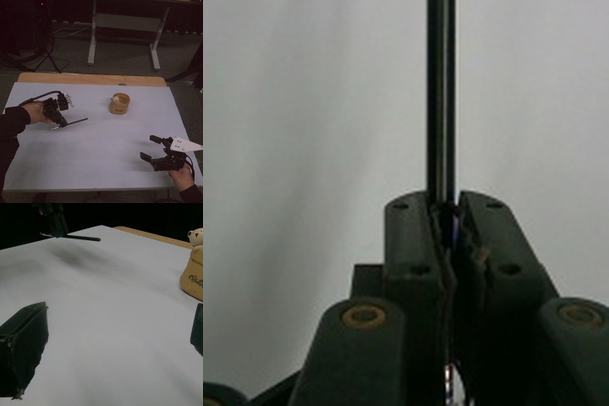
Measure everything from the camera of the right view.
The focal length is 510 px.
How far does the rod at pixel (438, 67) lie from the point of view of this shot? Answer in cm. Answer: The rod at pixel (438, 67) sits about 9.0 centimetres away.
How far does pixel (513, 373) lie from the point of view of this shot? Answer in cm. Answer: Pixel (513, 373) sits about 7.8 centimetres away.
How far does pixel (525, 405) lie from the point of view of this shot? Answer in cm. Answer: Pixel (525, 405) sits about 7.8 centimetres away.
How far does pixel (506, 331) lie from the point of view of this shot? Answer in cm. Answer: Pixel (506, 331) sits about 7.7 centimetres away.
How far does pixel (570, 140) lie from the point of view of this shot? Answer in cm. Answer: Pixel (570, 140) sits about 19.2 centimetres away.
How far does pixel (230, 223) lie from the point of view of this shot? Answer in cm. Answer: Pixel (230, 223) sits about 17.8 centimetres away.
